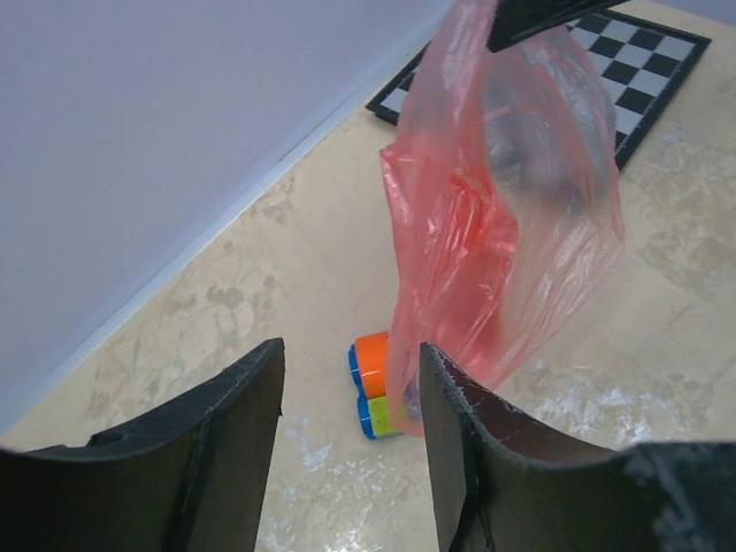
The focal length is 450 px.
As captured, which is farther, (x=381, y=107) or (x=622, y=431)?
(x=381, y=107)

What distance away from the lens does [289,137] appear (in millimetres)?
615

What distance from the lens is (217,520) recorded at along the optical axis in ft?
0.28

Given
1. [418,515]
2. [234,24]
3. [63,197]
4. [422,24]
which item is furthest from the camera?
[422,24]

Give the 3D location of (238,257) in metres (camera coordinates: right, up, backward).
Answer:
(-0.167, 0.028, -0.547)

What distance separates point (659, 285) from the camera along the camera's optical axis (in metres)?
0.45

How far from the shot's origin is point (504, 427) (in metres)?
0.08

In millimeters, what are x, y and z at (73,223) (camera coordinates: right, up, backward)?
(-315, 58, -462)

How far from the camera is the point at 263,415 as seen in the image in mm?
118

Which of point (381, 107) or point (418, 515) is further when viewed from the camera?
point (381, 107)

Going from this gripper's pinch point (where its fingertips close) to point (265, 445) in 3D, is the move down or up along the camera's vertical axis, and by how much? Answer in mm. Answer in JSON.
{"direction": "down", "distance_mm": 21}

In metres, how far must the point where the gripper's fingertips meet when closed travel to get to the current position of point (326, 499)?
0.32

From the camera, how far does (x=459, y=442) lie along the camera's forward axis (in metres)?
0.08

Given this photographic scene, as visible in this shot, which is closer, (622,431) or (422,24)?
(622,431)

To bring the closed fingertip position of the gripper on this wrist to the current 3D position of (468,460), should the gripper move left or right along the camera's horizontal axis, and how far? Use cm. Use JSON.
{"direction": "right", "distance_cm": 2.4}

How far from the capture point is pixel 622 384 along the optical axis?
0.42 metres

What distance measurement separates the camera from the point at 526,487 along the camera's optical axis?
0.156 ft

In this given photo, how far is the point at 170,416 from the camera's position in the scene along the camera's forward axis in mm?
85

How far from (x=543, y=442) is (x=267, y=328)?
1.474 feet

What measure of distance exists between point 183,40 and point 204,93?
0.06m

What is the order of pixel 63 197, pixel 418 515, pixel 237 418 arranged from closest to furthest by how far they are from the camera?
pixel 237 418
pixel 418 515
pixel 63 197

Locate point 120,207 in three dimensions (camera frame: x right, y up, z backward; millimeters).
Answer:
(-282, 80, -492)

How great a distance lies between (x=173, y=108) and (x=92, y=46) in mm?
94

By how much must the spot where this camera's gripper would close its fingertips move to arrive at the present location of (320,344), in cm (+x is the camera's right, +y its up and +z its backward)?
(-5.1, -4.5, -33.2)

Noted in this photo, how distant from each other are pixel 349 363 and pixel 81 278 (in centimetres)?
32.0

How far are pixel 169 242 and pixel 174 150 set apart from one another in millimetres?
120

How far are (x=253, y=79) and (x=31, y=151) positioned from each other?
242mm
